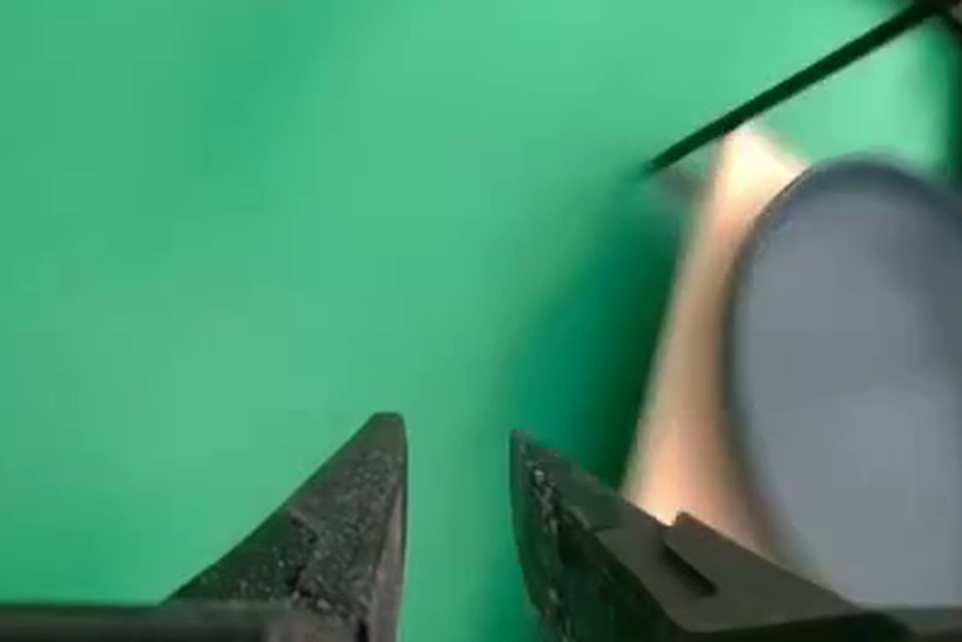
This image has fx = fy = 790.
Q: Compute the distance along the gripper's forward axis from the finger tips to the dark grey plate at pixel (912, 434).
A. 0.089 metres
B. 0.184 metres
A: B. 0.184 metres
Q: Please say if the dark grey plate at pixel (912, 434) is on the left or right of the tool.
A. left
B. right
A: B. right
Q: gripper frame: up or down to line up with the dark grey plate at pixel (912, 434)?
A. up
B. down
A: B. down
